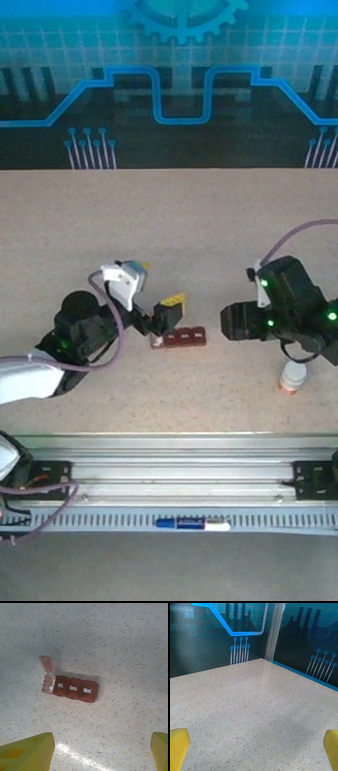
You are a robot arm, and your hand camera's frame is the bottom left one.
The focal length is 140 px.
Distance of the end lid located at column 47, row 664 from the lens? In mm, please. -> Looks like 257 mm.
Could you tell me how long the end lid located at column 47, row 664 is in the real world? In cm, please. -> 3.9 cm end to end.
